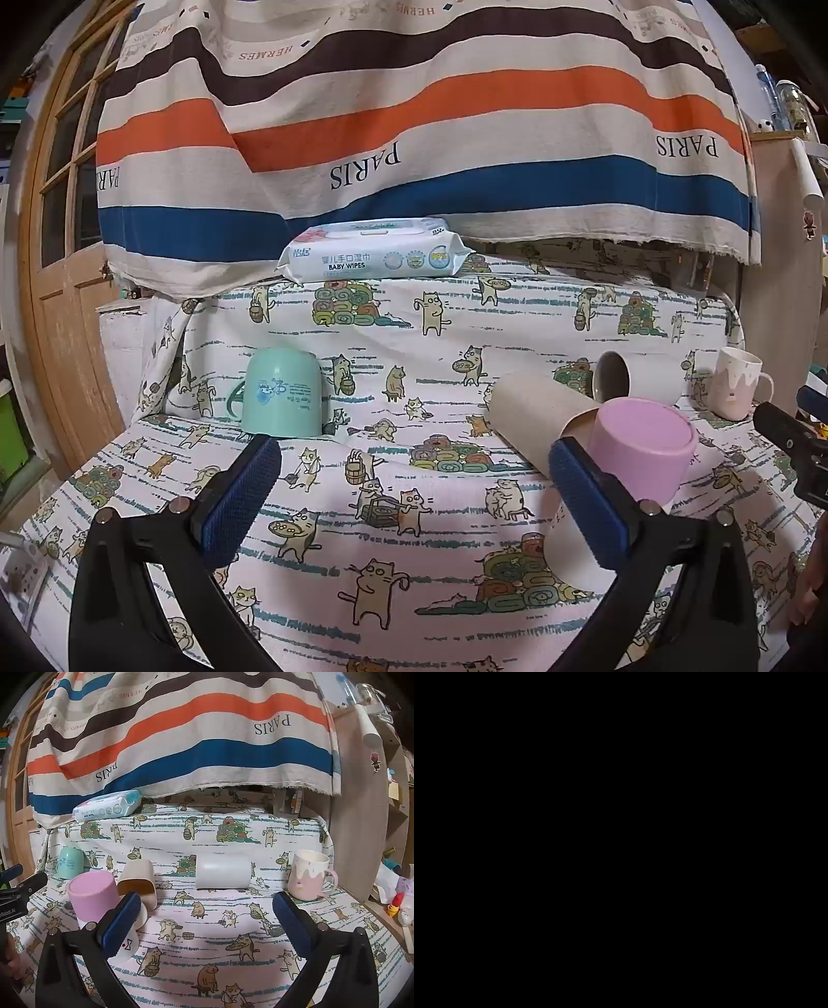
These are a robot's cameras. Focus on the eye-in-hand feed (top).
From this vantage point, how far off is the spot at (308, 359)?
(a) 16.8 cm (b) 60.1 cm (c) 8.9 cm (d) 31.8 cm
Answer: d
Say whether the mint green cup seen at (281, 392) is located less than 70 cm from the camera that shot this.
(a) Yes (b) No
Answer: a
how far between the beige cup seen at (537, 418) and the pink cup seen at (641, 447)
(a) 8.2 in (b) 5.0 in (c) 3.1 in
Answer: b
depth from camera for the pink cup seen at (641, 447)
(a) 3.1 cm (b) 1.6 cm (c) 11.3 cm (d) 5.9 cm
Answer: c
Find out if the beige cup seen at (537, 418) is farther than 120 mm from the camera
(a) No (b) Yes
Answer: b
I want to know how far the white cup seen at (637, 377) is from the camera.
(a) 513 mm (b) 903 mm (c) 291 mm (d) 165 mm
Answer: c
